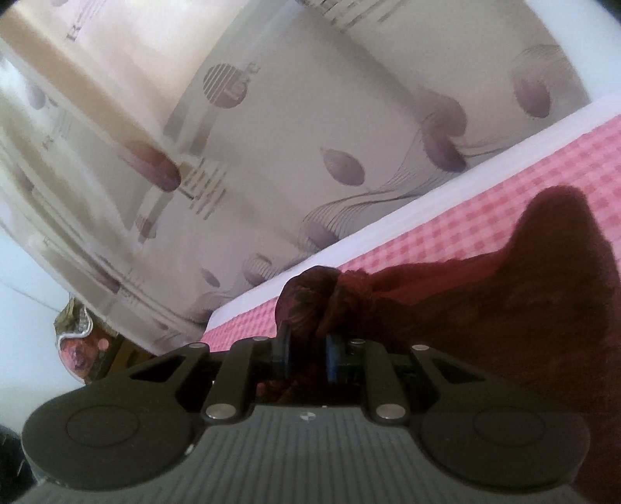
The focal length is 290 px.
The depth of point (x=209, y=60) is 35 centimeters.
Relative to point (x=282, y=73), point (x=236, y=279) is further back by 36 centimeters.
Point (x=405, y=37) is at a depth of 26 centimeters.
